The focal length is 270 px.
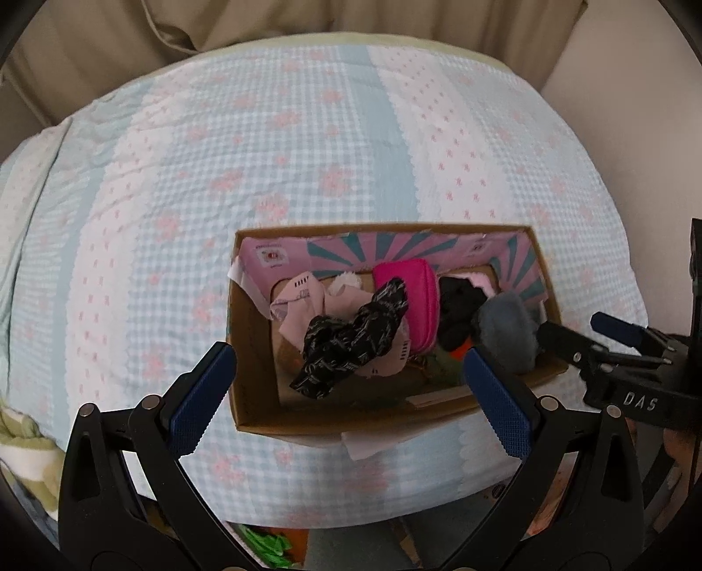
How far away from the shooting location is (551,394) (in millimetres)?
242

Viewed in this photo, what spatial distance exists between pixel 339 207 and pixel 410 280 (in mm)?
123

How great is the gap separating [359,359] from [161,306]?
0.232 m

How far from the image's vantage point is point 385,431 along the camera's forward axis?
16.4 centimetres

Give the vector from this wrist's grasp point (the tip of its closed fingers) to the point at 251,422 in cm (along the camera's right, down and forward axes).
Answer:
(-7.1, 7.4, 3.0)

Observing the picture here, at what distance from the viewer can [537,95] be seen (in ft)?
1.592

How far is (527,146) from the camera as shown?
1.283ft

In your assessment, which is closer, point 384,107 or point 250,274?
point 250,274

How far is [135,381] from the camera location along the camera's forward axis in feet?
0.700

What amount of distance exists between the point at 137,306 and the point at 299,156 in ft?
0.921

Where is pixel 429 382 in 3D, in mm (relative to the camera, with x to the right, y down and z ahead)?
(79, 113, 248)

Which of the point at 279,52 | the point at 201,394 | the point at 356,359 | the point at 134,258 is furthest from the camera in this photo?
the point at 279,52

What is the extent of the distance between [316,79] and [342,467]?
1.869ft

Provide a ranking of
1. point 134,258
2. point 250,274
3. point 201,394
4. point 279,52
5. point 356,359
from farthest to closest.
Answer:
point 279,52 → point 134,258 → point 250,274 → point 356,359 → point 201,394

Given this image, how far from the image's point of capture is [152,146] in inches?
12.83

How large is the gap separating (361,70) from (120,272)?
1.733ft

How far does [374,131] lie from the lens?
1.173 ft

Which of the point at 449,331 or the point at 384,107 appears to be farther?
the point at 384,107

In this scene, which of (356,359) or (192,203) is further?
(192,203)

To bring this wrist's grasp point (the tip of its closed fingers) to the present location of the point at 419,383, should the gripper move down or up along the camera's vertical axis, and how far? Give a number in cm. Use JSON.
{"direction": "down", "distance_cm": 7.8}

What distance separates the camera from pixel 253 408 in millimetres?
179

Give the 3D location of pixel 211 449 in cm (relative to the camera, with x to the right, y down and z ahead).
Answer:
(-14.2, 18.3, 20.2)

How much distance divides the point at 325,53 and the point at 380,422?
0.628 meters

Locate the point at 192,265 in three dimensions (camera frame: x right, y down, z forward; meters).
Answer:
(-0.180, -0.004, 0.269)

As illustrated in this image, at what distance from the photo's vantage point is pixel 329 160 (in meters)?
0.332

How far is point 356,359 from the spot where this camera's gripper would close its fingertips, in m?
0.058

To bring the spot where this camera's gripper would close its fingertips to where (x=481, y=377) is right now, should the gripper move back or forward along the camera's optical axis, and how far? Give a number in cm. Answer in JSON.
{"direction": "back", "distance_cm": 3.9}
